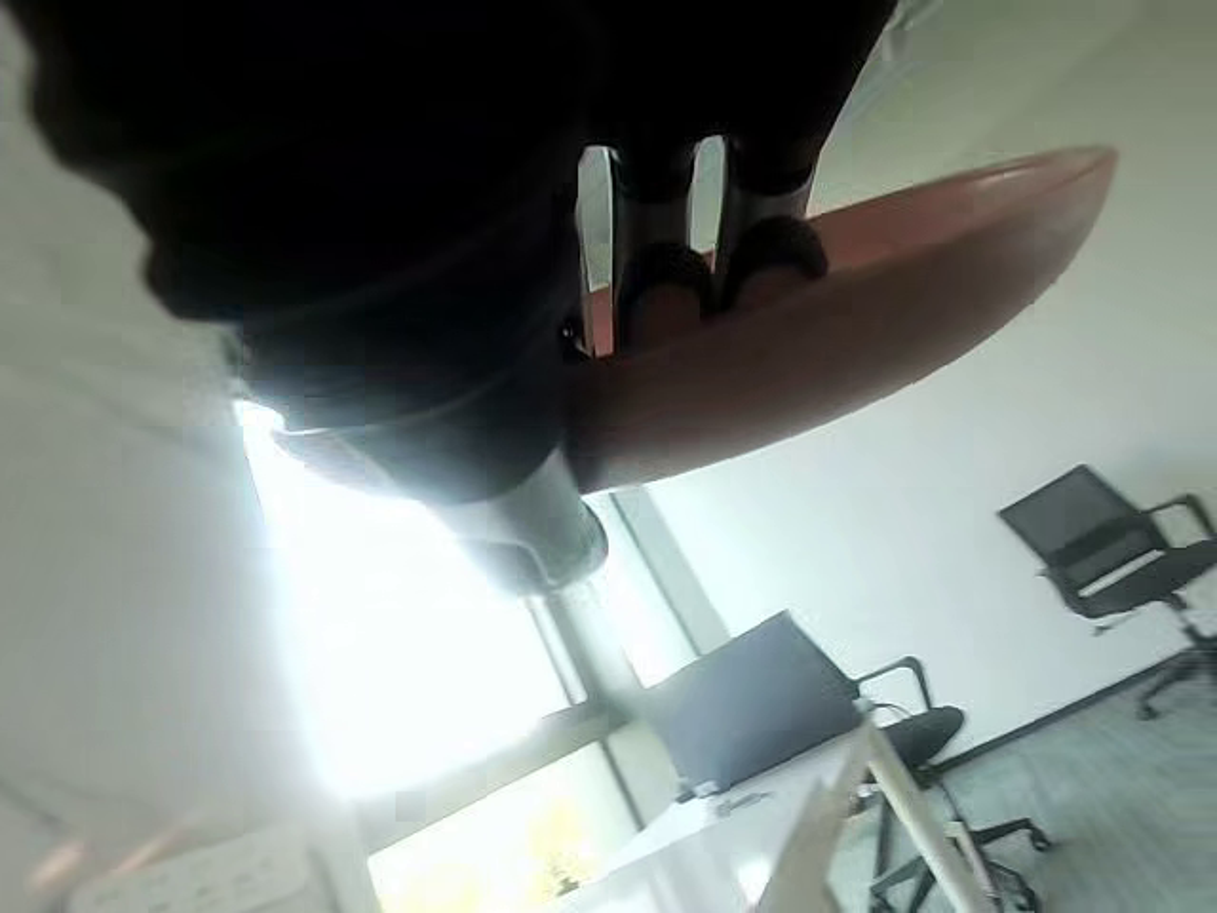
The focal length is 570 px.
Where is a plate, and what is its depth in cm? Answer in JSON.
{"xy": [894, 286], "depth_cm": 7.3}
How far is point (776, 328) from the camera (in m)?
0.08
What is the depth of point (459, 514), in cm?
7.8
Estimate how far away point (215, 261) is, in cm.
4.9
